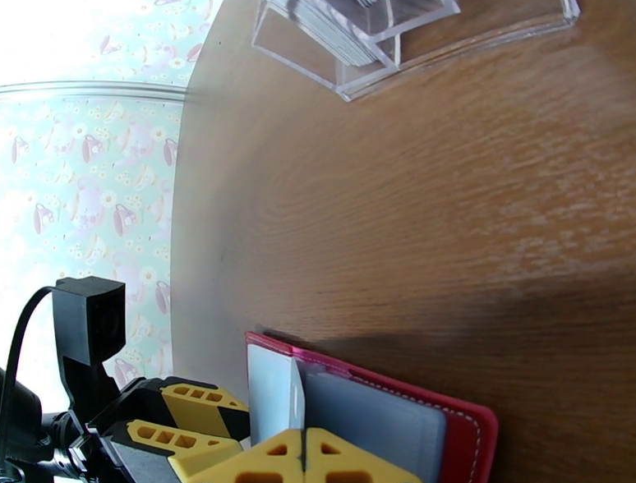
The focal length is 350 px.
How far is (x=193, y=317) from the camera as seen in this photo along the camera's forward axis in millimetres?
390

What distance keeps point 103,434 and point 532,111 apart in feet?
0.720

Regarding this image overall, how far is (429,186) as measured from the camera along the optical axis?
9.3cm

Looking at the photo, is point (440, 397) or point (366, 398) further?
point (366, 398)

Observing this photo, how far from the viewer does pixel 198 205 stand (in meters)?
0.385

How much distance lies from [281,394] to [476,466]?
9.2 cm

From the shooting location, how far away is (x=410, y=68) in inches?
3.92

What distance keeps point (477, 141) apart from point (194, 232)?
36.6 cm

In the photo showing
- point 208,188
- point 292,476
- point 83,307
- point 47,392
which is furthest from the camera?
point 47,392

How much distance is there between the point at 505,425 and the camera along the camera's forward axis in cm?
6.3

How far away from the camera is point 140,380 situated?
19.4cm

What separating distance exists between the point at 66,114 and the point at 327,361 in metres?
0.807

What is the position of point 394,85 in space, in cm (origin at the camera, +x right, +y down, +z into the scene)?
(2.6, -5.3, 10.7)

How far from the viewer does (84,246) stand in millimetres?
596

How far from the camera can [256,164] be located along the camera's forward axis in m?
0.218

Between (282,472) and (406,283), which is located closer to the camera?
(282,472)

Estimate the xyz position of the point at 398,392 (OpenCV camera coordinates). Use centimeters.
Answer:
(2.4, 4.4, 9.3)

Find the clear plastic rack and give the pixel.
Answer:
(452, 26)
